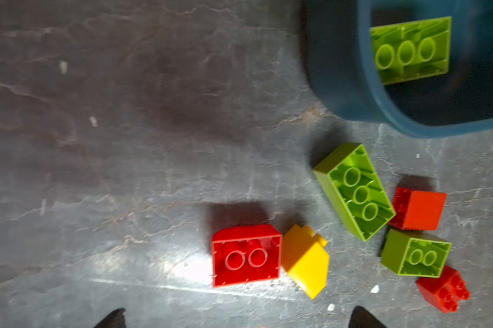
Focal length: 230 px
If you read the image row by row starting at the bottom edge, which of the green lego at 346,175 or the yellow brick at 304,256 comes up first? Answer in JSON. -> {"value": "the yellow brick"}
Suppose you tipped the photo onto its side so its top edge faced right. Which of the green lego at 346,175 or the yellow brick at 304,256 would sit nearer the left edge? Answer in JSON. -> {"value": "the yellow brick"}
